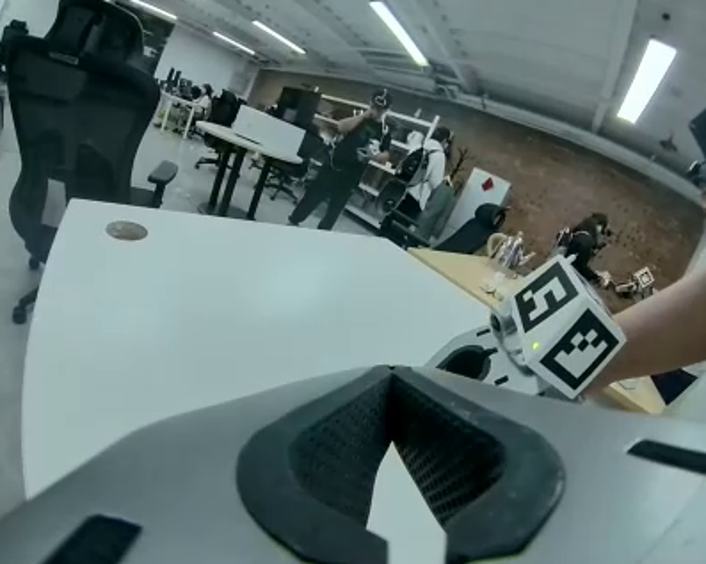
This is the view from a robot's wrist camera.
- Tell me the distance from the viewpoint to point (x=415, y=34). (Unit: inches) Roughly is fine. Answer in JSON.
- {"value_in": 101}
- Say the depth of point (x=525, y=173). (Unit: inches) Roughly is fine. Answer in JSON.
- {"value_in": 121}
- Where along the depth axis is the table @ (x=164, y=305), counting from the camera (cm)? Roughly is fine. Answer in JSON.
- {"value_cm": 26}
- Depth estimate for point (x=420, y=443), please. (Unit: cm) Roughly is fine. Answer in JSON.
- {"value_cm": 9}
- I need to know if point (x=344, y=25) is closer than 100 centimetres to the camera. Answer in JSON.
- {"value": false}
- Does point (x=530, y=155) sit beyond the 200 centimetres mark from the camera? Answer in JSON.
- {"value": true}
